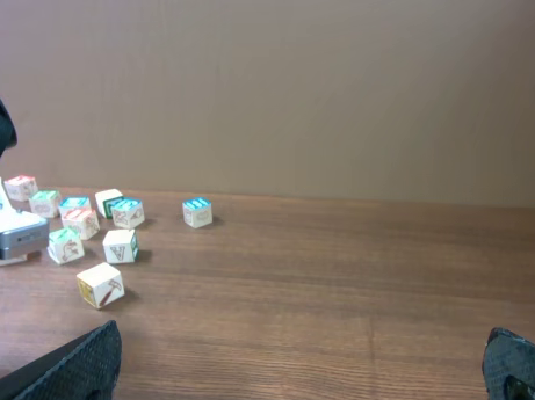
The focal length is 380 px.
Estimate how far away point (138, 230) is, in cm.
51.9
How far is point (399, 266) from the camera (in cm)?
46.6
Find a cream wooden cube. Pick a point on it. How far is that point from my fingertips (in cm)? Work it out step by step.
Where the fingertips would meet: pixel (302, 345), depth ≈ 9.5 cm
Cream wooden cube: pixel (80, 219), depth ≈ 47.6 cm
Forward = object depth − fingertip depth = 47.6 − 9.5 = 38.1 cm
Right of the fingertips ≈ -28.3 cm
Down from the fingertips ≈ -1.9 cm
Distance = √(forward² + right² + down²) = √(38.1² + (-28.3)² + (-1.9)²) = 47.5 cm
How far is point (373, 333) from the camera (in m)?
0.36
